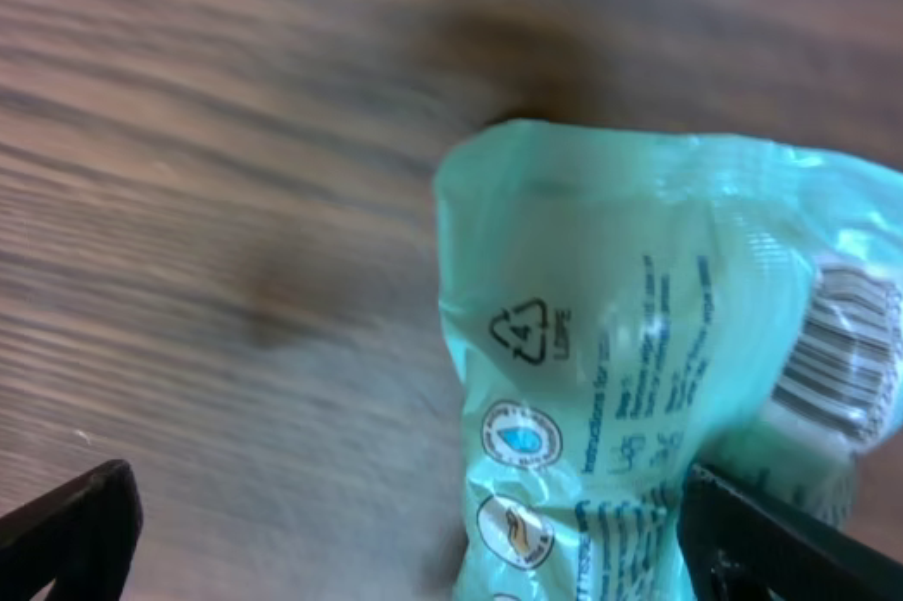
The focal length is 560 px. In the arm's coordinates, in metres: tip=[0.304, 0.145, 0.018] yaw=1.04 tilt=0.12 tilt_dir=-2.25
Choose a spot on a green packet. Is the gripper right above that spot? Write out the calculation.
Green packet: pixel (705, 292)
Going straight down, the gripper lands at: (419, 407)
Error right in the image ≈ 0.044 m
Error up in the image ≈ 0.035 m
Image right, in the arm's axes = (cos(yaw), sin(yaw)) = (cos(1.04), sin(1.04)) = (0.506, 0.862)
Image up, in the arm's axes = (-sin(yaw), cos(yaw)) = (-0.862, 0.506)
Move = error right * image right + error up * image up = 0.044 * (0.506, 0.862) + 0.035 * (-0.862, 0.506) = (-0.008, 0.056) m
Goal = tip + move = (0.304, 0.145) + (-0.008, 0.056) = (0.296, 0.201) m
Length of the move = sqrt((-0.008)^2 + 0.056^2) = 0.057 m
Lined up (within 0.02 m)? 0.057 >= 0.02, so no
